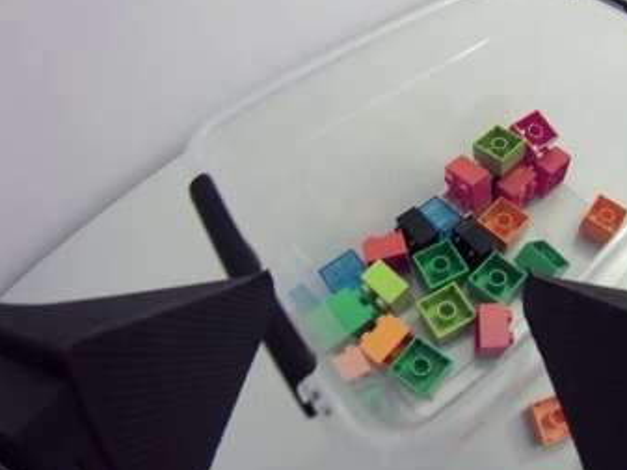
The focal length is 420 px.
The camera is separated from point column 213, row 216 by 17.3 centimetres.
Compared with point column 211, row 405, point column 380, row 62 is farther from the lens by 15.1 centimetres.
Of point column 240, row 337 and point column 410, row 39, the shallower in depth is point column 240, row 337.
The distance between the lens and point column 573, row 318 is 7.5 centimetres.
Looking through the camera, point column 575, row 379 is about 7.3 centimetres away.
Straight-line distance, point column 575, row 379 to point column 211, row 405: 7.5 centimetres.
